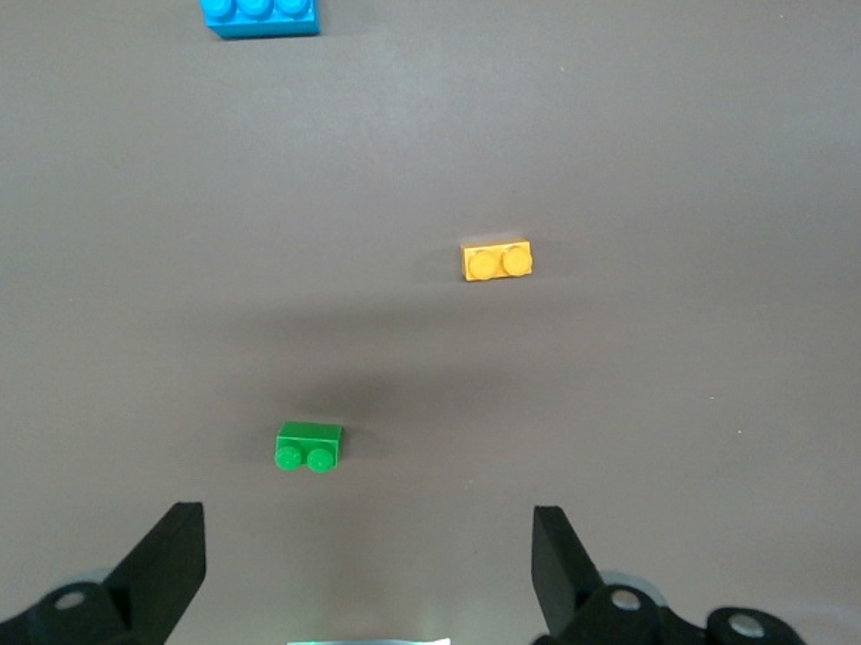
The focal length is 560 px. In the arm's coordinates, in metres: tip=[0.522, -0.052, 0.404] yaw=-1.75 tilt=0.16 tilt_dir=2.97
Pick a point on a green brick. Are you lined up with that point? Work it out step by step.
Green brick: at (312, 446)
Spot straight below the gripper: (395, 268)
Offset right in the image ≈ -0.089 m
Offset up in the image ≈ -0.175 m
Image right, in the arm's axes = (cos(yaw), sin(yaw)) = (cos(-1.75), sin(-1.75)) = (-0.178, -0.984)
Image up, in the arm's axes = (-sin(yaw), cos(yaw)) = (0.984, -0.178)
Move = offset right * image right + offset up * image up = -0.089 * (-0.178, -0.984) + (-0.175) * (0.984, -0.178) = (-0.156, 0.119) m
Target = tip + move = (0.522, -0.052) + (-0.156, 0.119) = (0.366, 0.067) m
Length of the move = sqrt((-0.156)^2 + 0.119^2) = 0.196 m
Lined up (within 0.02 m)? 0.196 >= 0.02, so no
